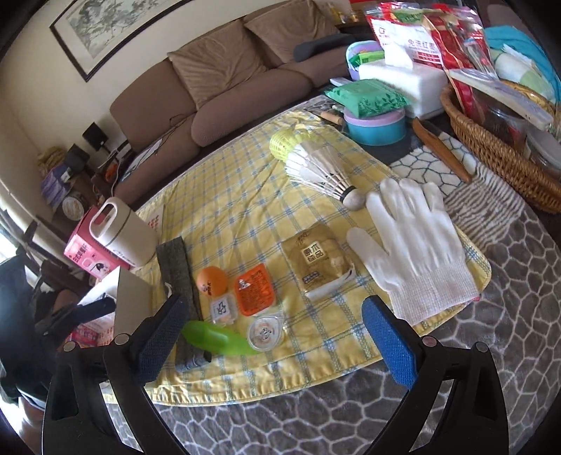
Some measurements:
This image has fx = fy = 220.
1. Give me the depth of the spot at pixel (416, 320). [meters] No need to be exact.
From the viewpoint of this photo, the spot at pixel (416, 320) is 0.15 meters away.
2. Relative to the spot at pixel (395, 333), how far back does the spot at pixel (130, 158) sit? [meters] No need to be exact.
Depth-wise, the spot at pixel (130, 158) exceeds the spot at pixel (395, 333) by 1.13 meters.
3. The spot at pixel (408, 94) to the spot at pixel (330, 358), how far? [meters] No need to be exact.
The Euclidean distance from the spot at pixel (408, 94) to the spot at pixel (330, 358) measures 0.40 meters.
4. Tell me the distance from the camera to the spot at pixel (215, 261). [meters] No need to be exact.
The distance between the lens and the spot at pixel (215, 261) is 0.30 meters.
5. Depth ordering question: the spot at pixel (250, 415) in front of the spot at pixel (408, 94) relative to the camera?
Yes.
6. The spot at pixel (330, 358) closer than 0.31 meters to the lens?
Yes.
